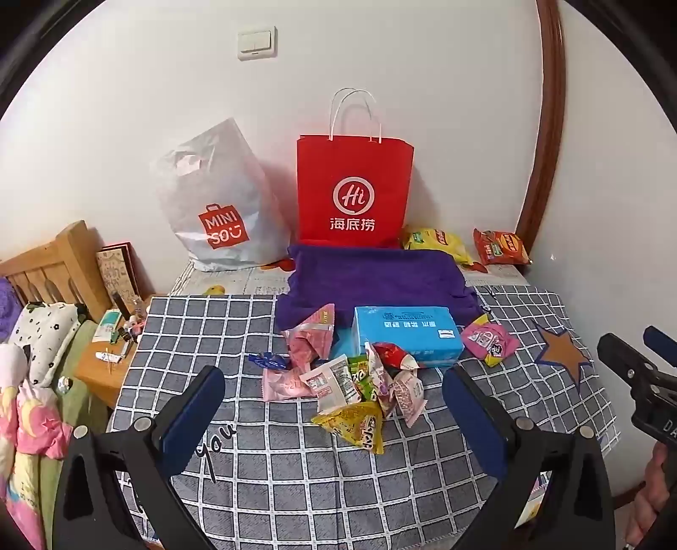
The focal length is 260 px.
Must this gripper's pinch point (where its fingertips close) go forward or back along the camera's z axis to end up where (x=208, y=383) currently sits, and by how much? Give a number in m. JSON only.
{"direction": "back", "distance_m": 0.043}

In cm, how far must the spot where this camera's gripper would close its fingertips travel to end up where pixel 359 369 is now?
20.7

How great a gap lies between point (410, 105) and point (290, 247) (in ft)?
1.468

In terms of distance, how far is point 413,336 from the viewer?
351 mm

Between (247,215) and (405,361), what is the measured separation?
39.1cm

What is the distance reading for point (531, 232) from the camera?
645 millimetres

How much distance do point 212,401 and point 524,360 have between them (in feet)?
1.625

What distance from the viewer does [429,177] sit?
1.951 ft

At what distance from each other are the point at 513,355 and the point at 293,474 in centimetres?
41.0

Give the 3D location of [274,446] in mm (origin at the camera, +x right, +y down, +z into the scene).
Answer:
(-72, 183, 271)

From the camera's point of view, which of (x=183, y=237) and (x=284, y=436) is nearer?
(x=284, y=436)

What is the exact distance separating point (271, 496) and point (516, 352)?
17.86 inches

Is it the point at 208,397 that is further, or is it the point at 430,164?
the point at 430,164

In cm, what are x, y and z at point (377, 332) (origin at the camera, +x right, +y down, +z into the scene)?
(6.1, 5.3, 35.5)

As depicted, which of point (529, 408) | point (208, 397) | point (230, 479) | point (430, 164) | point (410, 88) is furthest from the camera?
point (430, 164)

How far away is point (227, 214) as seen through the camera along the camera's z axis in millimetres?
470

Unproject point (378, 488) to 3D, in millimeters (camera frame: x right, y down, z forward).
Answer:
(52, 227, 239)

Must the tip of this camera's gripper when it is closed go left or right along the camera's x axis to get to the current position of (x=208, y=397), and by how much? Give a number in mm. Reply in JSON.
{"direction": "left", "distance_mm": 48}

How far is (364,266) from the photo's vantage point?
0.575 m

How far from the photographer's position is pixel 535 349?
0.388 meters

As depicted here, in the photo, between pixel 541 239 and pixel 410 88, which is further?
pixel 541 239

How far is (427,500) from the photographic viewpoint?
220 mm

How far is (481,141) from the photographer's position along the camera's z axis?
525mm

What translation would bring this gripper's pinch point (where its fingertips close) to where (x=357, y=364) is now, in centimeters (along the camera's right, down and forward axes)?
(3.2, 5.8, 20.2)

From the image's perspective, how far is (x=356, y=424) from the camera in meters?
0.264

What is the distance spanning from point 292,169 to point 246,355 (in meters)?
0.435

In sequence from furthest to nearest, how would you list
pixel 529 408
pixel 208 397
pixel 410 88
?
pixel 410 88 > pixel 529 408 > pixel 208 397
